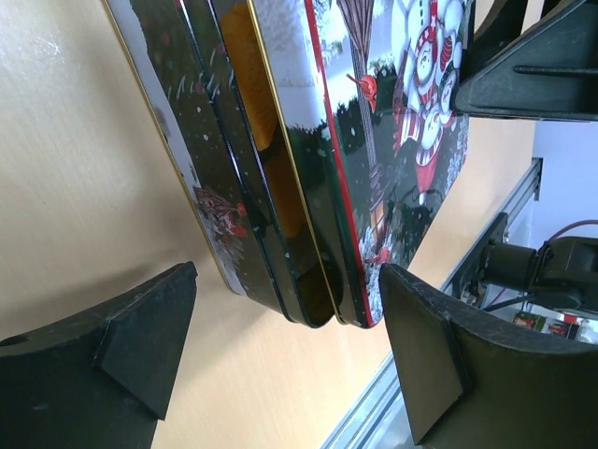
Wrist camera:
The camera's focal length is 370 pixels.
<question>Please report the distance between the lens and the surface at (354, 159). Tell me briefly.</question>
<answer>About 4.6 inches from the camera.</answer>
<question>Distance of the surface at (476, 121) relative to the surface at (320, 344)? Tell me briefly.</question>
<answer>Roughly 12.5 inches in a straight line.</answer>
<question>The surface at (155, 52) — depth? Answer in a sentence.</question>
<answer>The surface at (155, 52) sits about 4.7 inches away.</answer>
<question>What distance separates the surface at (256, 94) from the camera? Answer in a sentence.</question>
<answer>It's 4.2 inches away.</answer>
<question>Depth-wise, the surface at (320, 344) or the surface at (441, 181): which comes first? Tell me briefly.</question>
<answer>The surface at (441, 181).</answer>
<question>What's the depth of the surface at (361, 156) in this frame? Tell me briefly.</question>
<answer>Depth: 4.7 inches.</answer>
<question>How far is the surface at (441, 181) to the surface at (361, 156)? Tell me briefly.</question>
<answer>Approximately 4.0 inches.</answer>
